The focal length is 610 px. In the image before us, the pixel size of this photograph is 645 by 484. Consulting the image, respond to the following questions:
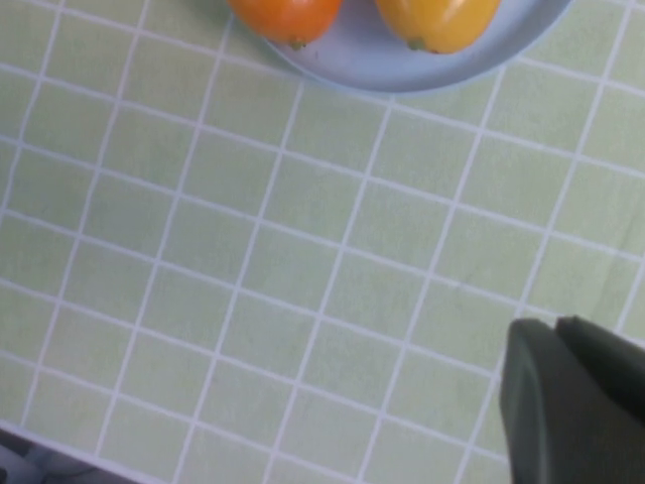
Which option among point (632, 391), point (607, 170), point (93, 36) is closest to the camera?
point (632, 391)

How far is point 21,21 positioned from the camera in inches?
14.37

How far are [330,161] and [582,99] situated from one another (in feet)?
0.447

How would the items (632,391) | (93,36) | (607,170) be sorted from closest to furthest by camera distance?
(632,391) < (607,170) < (93,36)

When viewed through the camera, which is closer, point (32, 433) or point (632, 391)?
point (632, 391)

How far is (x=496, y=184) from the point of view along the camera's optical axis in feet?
1.083

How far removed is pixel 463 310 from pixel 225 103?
0.177m

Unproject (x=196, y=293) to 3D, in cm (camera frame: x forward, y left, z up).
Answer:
(35.4, 7.2, -2.2)

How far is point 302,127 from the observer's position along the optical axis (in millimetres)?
340

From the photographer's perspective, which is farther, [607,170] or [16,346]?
[16,346]

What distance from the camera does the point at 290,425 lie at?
0.348 meters

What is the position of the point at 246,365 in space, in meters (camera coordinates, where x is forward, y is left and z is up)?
(0.351, 0.043, -0.063)

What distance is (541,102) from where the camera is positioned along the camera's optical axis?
0.327 meters

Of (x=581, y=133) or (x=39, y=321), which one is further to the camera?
(x=39, y=321)

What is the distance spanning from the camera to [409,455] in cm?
34.0

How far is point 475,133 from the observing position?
331 millimetres

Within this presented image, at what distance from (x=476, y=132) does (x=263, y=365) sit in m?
0.175

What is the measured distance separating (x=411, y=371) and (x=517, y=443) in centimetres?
26.3

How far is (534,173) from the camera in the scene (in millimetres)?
328

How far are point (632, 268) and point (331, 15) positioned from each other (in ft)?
0.665

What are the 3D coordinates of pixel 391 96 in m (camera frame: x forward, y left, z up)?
(0.336, -0.039, 0.087)

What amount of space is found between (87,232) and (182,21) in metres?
0.134

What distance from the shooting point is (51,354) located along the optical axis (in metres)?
0.366
